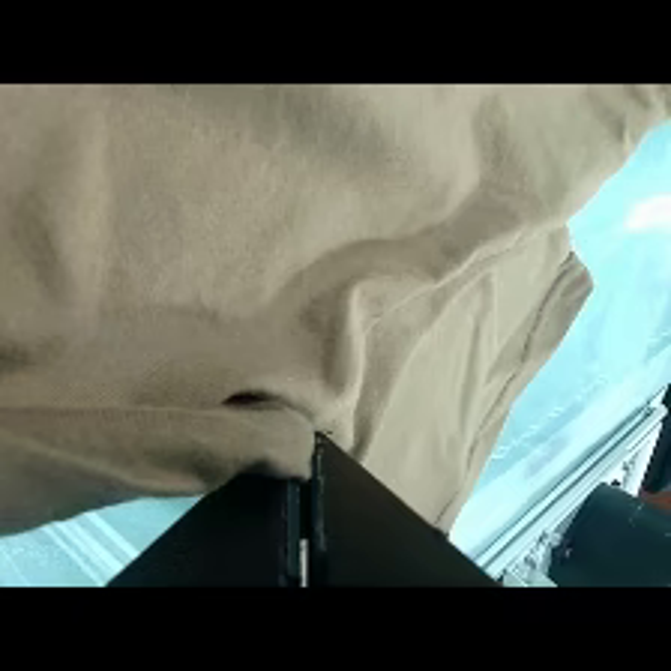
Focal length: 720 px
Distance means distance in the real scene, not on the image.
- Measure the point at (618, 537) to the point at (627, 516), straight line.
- 1.8 cm.
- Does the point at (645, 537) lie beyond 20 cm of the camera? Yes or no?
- Yes.
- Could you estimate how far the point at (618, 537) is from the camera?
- 51.2 cm.
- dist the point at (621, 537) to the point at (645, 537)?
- 1.6 cm.
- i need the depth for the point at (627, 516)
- 51.8 cm.
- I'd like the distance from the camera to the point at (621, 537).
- 51.1 cm.
